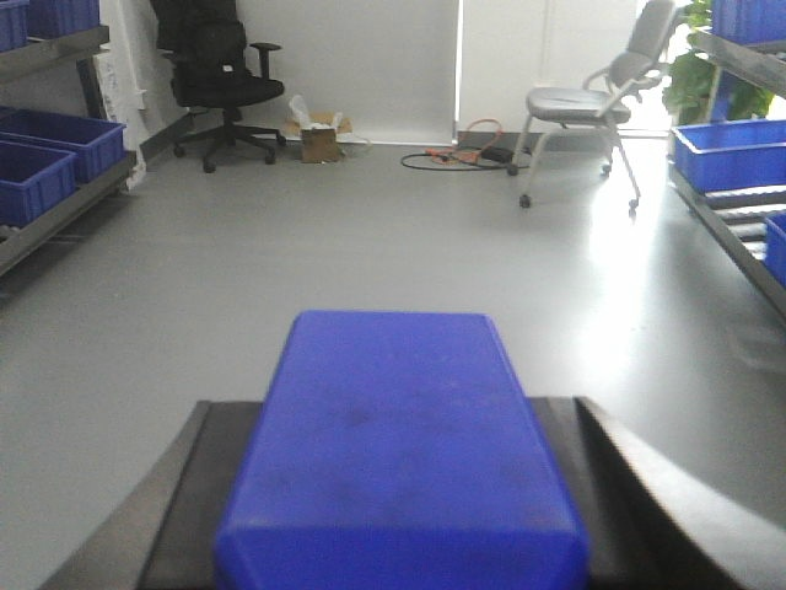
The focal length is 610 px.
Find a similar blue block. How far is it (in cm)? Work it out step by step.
Pixel: (398, 443)
Edges: (248, 450), (548, 450)
Size in the image = 548 - 248 = 300 px
Actual size: about 4.0 cm
Distance from the camera = focal length * actual size / size in the image = 610 * 4.0 / 300 = 8.1 cm
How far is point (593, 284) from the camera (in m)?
2.12
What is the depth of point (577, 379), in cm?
167.3
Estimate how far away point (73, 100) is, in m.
2.72
